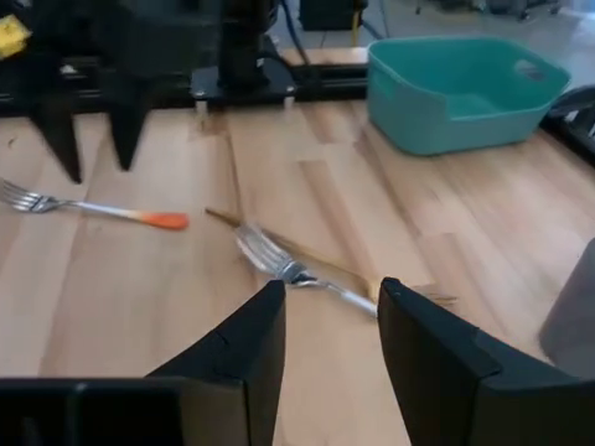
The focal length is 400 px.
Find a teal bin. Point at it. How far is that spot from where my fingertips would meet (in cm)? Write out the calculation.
Where the fingertips would meet: pixel (337, 294), depth ≈ 10.9 cm
Teal bin: pixel (465, 92), depth ≈ 54.4 cm
Ahead = object depth - fingertip depth = 54.4 - 10.9 = 43.5 cm
Right of the fingertips ≈ 21.6 cm
Down from the fingertips ≈ -20.0 cm
Straight-line distance = sqrt(ahead^2 + right^2 + down^2) = sqrt(43.5^2 + 21.6^2 + (-20.0)^2) = 52.5 cm
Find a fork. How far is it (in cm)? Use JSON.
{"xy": [30, 202], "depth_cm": 34.8}
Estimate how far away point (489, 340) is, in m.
0.07
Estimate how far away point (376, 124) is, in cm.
46.9
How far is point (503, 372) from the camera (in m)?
0.06
